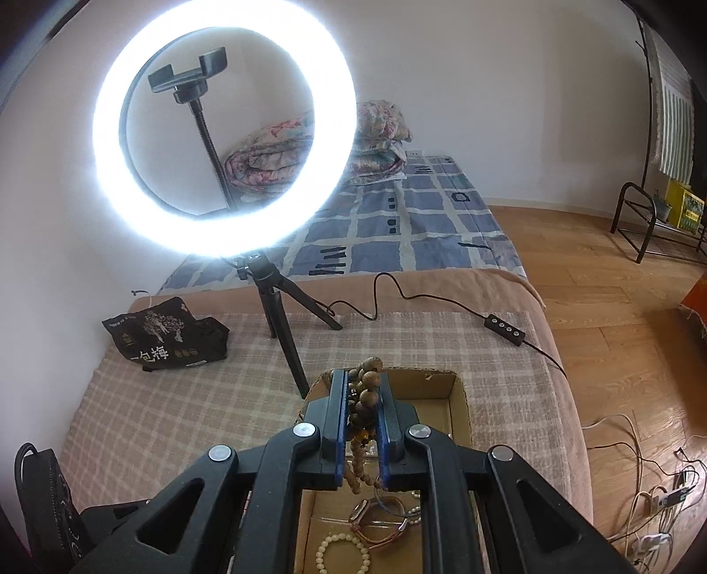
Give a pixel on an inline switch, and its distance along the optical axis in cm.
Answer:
(506, 331), 36.9 cm

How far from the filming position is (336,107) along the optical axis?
15.9cm

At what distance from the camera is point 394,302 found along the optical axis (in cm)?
47.0

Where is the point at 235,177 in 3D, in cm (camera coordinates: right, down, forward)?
(-49.8, -53.5, 95.7)

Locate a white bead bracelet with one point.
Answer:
(343, 554)

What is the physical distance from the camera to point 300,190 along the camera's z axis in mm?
214

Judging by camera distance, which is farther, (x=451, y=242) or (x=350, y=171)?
(x=350, y=171)

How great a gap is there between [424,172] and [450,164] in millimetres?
179

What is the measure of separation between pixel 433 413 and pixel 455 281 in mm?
267

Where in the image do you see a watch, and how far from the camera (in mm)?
[376,517], 226 mm

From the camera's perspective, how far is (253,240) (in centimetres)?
25.2

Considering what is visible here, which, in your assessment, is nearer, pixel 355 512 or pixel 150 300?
pixel 355 512

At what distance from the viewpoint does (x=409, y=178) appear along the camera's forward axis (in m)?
0.99

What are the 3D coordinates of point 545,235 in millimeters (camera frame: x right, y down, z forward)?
(981, -372, 1126)

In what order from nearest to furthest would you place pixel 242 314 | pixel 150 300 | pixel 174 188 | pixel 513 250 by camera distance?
1. pixel 242 314
2. pixel 513 250
3. pixel 150 300
4. pixel 174 188

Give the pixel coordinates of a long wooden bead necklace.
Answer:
(368, 393)

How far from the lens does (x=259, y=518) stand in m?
0.04

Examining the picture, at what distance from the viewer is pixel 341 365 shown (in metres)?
0.39

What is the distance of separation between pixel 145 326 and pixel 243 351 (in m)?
0.19

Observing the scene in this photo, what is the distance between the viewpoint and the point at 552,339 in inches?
14.56

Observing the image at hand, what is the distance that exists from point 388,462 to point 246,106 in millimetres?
1598
